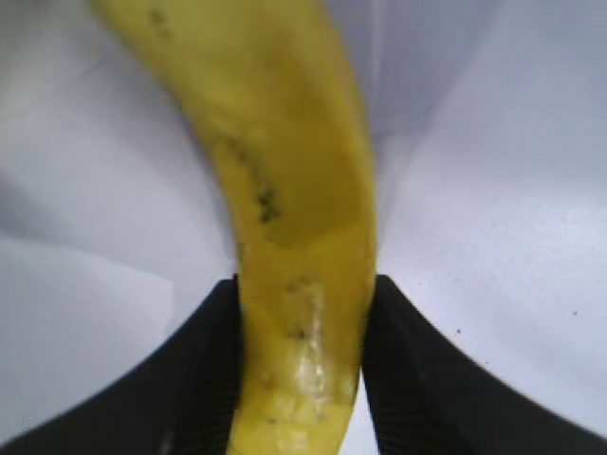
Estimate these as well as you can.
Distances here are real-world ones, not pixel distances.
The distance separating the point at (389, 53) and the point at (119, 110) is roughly 7 cm.
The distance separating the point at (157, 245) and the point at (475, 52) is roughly 10 cm.
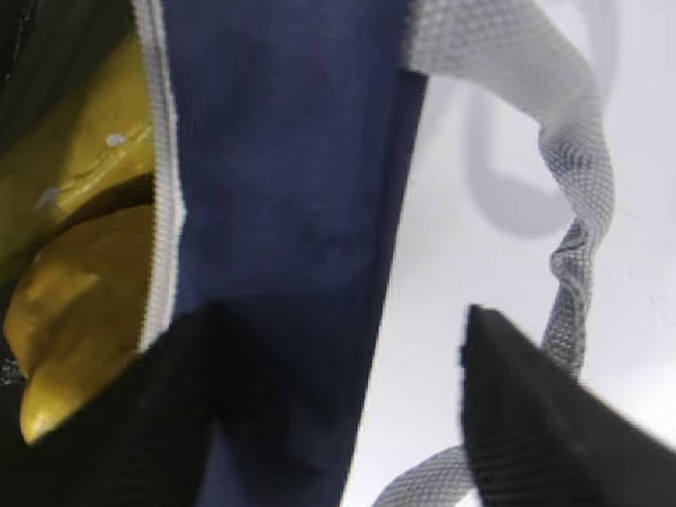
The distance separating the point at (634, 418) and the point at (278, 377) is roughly 19 cm.
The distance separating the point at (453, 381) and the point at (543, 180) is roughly 9 cm.
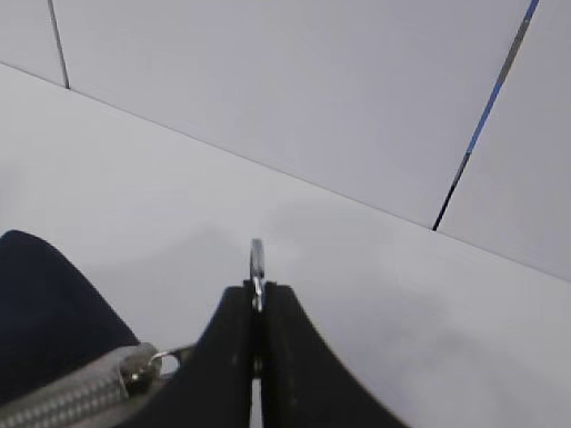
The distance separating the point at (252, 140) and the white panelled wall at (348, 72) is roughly 13 cm.
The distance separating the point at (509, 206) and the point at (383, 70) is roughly 14 cm.
